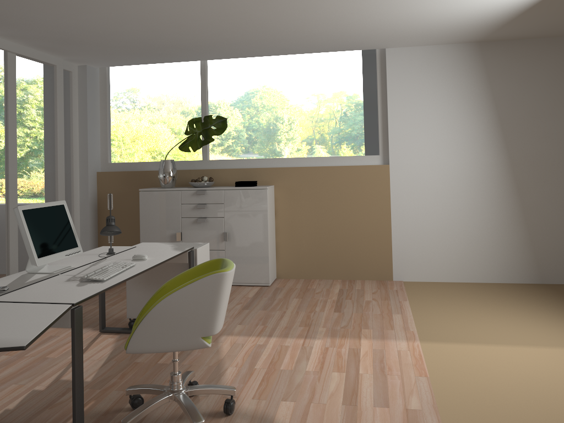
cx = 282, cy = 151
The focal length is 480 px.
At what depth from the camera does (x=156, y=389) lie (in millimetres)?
2591

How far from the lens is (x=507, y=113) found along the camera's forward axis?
526 cm

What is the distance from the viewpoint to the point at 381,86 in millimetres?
5604

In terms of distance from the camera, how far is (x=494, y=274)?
526 centimetres

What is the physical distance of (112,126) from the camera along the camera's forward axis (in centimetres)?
622

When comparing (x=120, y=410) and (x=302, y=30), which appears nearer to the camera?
(x=120, y=410)

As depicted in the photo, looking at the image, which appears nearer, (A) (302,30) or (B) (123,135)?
(A) (302,30)

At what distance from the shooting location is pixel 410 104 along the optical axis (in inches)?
214

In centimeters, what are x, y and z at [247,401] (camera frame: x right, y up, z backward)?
(-20, -141, -275)

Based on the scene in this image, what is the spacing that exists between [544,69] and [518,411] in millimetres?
3821

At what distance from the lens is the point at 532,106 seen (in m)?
5.22

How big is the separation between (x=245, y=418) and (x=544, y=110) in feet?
14.5

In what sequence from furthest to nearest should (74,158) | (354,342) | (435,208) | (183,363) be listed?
(74,158)
(435,208)
(354,342)
(183,363)

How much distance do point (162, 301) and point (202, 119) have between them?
3775 millimetres

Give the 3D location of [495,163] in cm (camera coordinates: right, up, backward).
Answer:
(233, -13, -527)

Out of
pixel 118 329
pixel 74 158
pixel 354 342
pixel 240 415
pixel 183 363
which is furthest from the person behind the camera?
pixel 74 158

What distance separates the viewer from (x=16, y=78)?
491cm

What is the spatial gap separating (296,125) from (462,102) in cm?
190

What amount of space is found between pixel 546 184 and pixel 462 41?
178cm

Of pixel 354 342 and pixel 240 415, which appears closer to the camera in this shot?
pixel 240 415

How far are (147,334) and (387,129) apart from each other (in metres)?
3.88

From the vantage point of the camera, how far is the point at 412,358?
328cm

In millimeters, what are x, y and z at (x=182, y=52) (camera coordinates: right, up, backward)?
(-1115, 1116, -5436)
